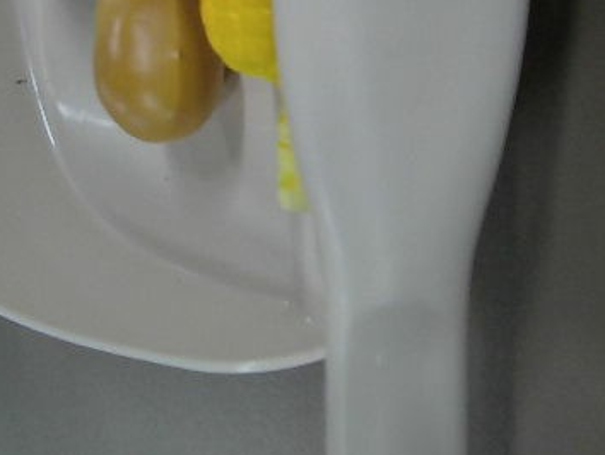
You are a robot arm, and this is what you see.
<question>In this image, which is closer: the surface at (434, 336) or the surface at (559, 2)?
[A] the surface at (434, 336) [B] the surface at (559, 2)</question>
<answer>A</answer>
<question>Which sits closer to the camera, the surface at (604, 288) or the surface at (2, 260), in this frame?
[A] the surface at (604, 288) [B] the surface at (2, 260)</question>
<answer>A</answer>
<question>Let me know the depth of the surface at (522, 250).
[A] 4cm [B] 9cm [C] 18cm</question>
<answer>C</answer>
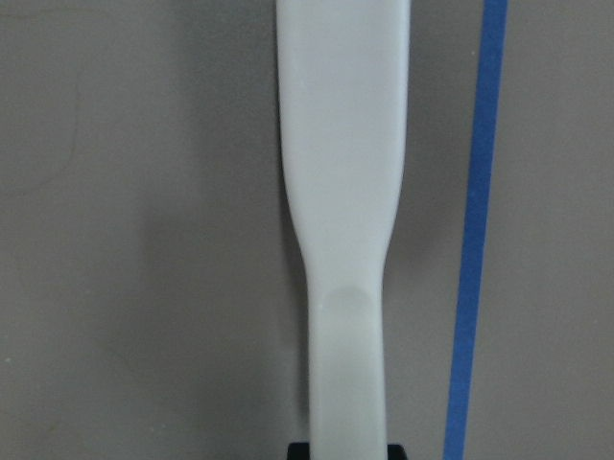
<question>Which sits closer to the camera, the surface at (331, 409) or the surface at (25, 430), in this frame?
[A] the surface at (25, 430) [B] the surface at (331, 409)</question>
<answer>B</answer>
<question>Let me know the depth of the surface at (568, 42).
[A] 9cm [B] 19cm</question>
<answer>B</answer>
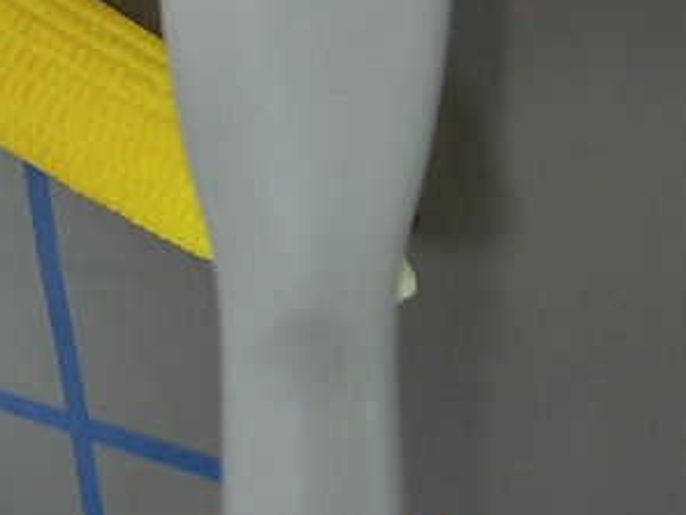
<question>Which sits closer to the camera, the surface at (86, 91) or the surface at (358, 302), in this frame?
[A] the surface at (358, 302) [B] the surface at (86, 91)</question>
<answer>A</answer>
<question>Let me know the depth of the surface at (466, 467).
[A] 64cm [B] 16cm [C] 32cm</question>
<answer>C</answer>
